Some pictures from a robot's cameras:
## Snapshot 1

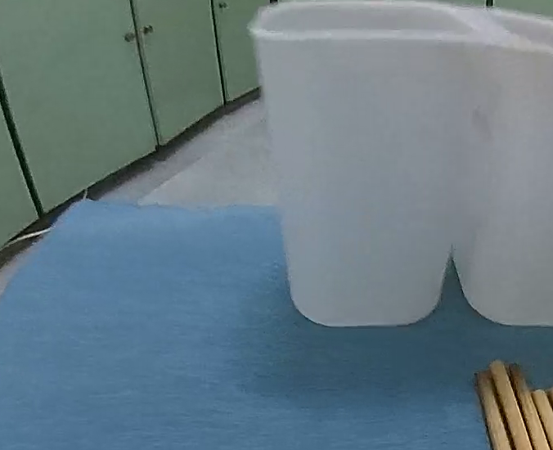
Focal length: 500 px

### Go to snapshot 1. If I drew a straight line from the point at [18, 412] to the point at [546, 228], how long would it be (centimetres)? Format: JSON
{"value_cm": 22.5}

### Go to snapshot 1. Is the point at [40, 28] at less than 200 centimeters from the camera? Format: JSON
{"value": true}

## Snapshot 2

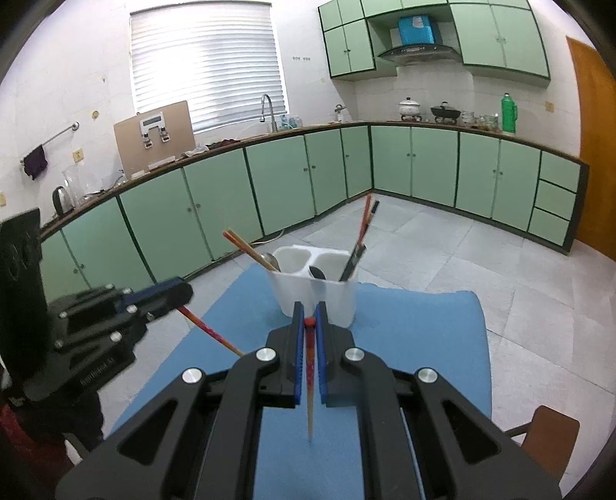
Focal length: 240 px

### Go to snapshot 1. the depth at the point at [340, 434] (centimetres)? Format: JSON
{"value_cm": 16.0}

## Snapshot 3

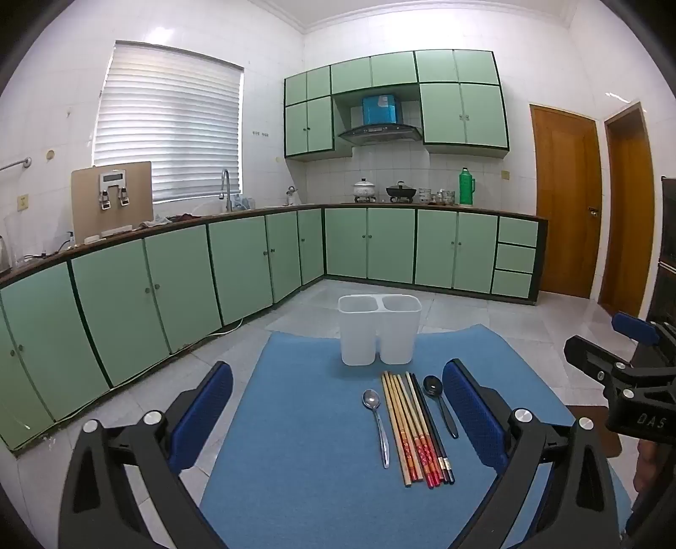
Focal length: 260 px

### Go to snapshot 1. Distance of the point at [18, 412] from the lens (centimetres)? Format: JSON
{"value_cm": 18.3}

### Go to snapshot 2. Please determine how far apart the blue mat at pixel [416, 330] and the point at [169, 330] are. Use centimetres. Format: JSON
{"value_cm": 127.4}

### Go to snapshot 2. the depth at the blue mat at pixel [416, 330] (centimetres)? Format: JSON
{"value_cm": 37.4}

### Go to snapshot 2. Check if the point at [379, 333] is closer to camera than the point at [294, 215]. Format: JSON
{"value": true}

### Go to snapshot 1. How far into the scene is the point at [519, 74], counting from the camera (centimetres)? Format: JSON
{"value_cm": 13.4}

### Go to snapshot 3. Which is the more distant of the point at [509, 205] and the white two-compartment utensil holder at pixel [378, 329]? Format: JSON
{"value": "point at [509, 205]"}

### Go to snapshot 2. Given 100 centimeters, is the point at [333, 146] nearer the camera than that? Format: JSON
{"value": false}

